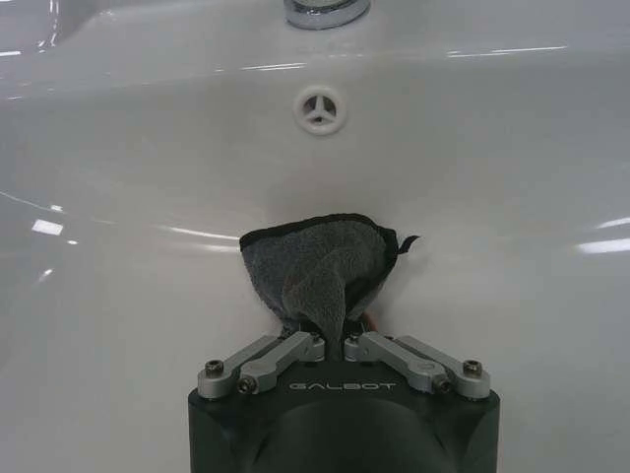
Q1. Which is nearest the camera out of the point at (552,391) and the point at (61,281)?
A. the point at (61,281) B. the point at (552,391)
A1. B. the point at (552,391)

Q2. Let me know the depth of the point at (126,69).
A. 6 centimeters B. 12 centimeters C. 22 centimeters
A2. C. 22 centimeters

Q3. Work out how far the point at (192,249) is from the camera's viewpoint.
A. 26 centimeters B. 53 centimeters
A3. A. 26 centimeters

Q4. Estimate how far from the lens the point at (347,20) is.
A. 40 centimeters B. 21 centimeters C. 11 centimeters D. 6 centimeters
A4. B. 21 centimeters

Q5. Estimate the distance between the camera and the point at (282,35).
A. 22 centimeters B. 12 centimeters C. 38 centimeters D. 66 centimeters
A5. A. 22 centimeters

